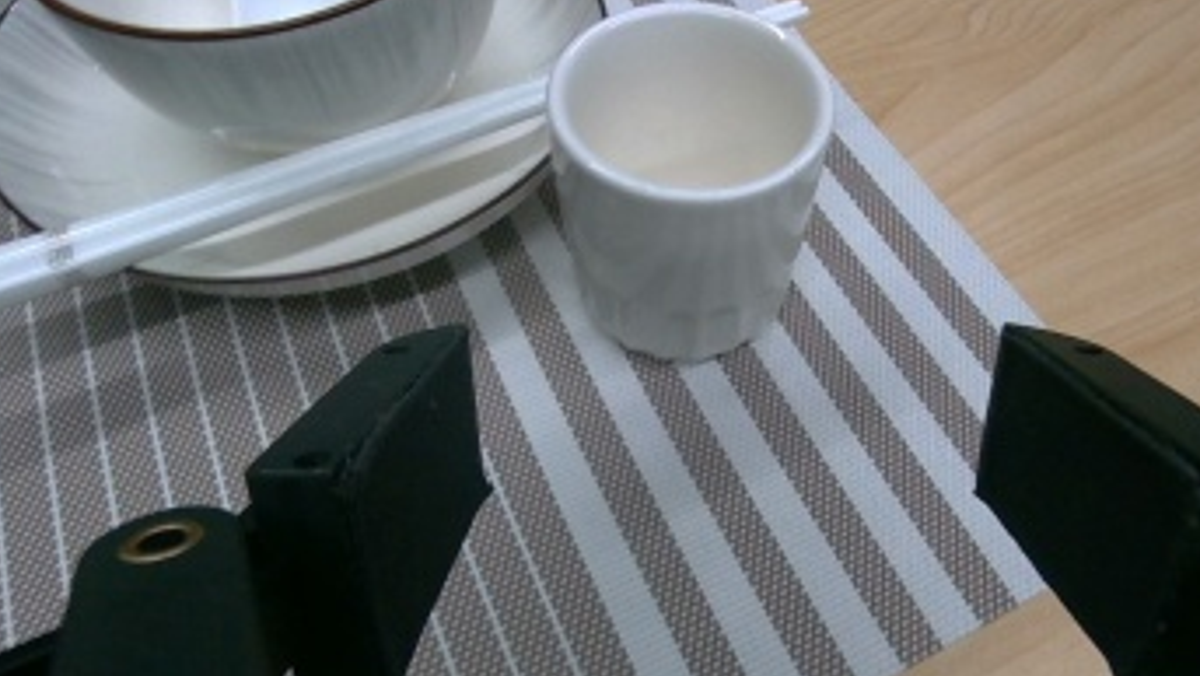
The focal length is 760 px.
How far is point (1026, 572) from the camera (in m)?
0.19
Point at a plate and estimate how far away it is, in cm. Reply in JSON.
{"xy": [85, 155], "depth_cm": 22.7}
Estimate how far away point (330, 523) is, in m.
0.07
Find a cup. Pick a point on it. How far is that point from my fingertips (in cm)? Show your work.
Where the fingertips would meet: pixel (719, 370), depth ~ 10.8 cm
Cup: pixel (687, 92), depth ~ 19.7 cm
Forward = object depth - fingertip depth = 19.7 - 10.8 = 8.9 cm
Right of the fingertips ~ -0.4 cm
Down from the fingertips ~ -7.6 cm
Straight-line distance = sqrt(forward**2 + right**2 + down**2) = sqrt(8.9**2 + (-0.4)**2 + (-7.6)**2) = 11.7 cm
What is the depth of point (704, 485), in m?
0.20
